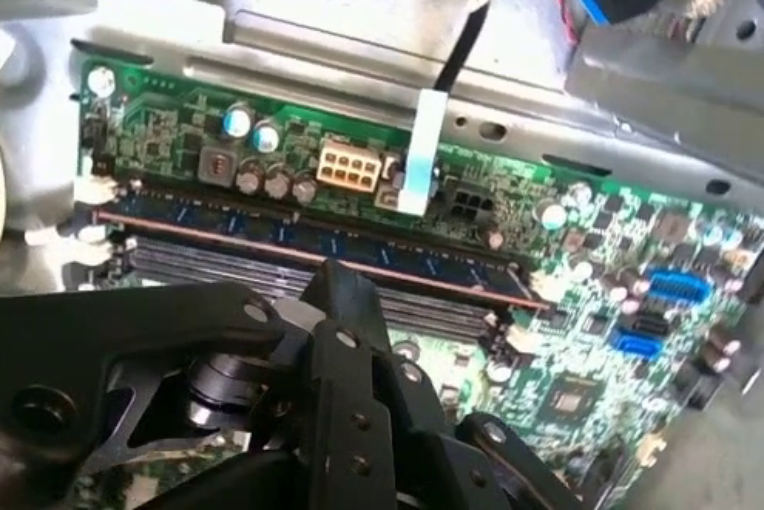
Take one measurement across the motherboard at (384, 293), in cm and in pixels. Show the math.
Physical size ~ 23.5 cm
Endpoints: (108, 227), (752, 381)
Apparent size = sqrt((752 - 108)**2 + (381 - 227)**2) = 662 px
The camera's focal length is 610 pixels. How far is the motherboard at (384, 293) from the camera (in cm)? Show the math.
Distance from the camera = focal length * physical size / apparent size = 610 * 23.5 / 662 = 21.7 cm
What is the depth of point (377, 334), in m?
0.14
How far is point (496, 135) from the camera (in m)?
0.21
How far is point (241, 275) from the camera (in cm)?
20.3
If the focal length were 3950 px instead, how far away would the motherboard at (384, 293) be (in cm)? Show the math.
Distance from the camera = focal length * physical size / apparent size = 3950 * 23.5 / 662 = 140.2 cm
